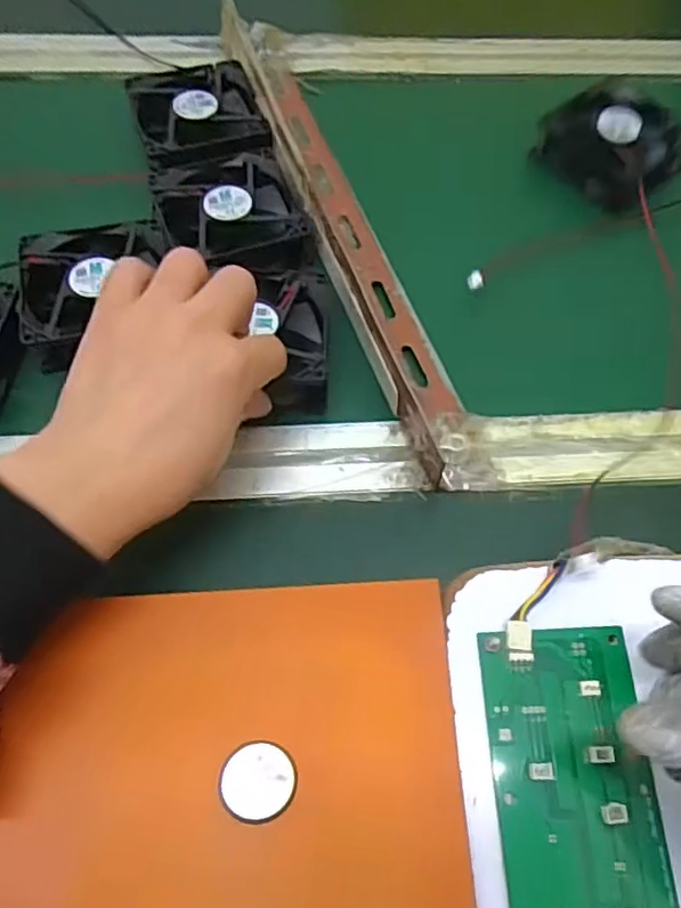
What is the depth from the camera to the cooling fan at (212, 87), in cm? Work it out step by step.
Edges: (136, 126), (255, 102)
Actual size across the view ~ 8.0 cm
Apparent size = sqrt((255 - 136)**2 + (126 - 102)**2) = 121 px
Focal length ~ 660 px
Distance from the camera = focal length * actual size / apparent size = 660 * 8.0 / 121 = 43.6 cm
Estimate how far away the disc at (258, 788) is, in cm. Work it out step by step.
Edges: (256, 741), (256, 824)
Actual size across the view ~ 3.3 cm
Apparent size = 824 - 741 = 83 px
Distance from the camera = focal length * actual size / apparent size = 660 * 3.3 / 83 = 26.2 cm
